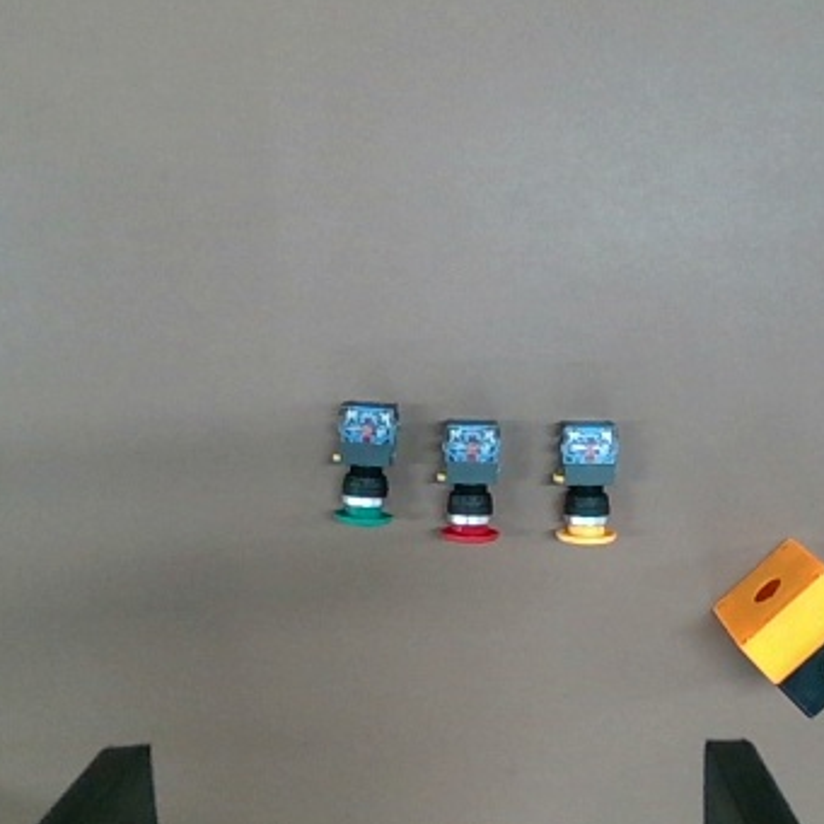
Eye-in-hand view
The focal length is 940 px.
<question>Sideways direction to move the gripper away from the yellow button near 583,484?</question>
<answer>left</answer>
<question>Is the red-capped button near 467,484 at a distance of at most 91 cm from the gripper's fingertips, in a straight line?</question>
<answer>yes</answer>
<question>Will moving the gripper forward by 27 cm overshoot the yellow button near 583,484 at the fingertips?</question>
<answer>no</answer>
